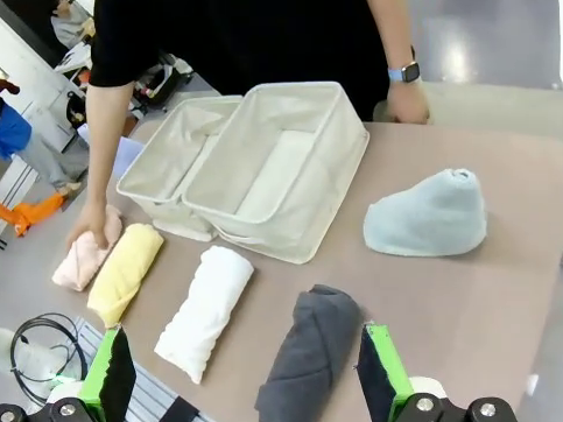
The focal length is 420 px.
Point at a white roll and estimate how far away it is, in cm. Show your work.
Position in the image: (185, 343)
Endpoints: (177, 365), (232, 250)
Size in the image = √((232 − 177)² + (365 − 250)²) = 127 px
Actual size ≈ 20.6 cm
Depth = focal length × actual size ÷ size in the image = 420 × 20.6 ÷ 127 = 68.1 cm
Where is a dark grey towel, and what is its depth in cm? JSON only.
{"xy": [315, 349], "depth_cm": 52.2}
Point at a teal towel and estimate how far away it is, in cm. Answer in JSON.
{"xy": [434, 219], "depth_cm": 46.7}
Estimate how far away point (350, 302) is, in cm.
54.7
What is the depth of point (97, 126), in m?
0.860
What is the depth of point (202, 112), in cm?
97.8
